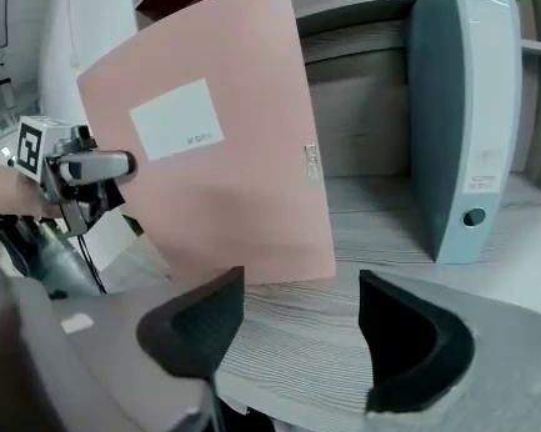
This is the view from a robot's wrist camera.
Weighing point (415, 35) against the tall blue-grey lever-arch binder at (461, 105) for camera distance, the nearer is the tall blue-grey lever-arch binder at (461, 105).
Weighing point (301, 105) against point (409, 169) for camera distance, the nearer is point (301, 105).
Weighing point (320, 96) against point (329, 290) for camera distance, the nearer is point (329, 290).
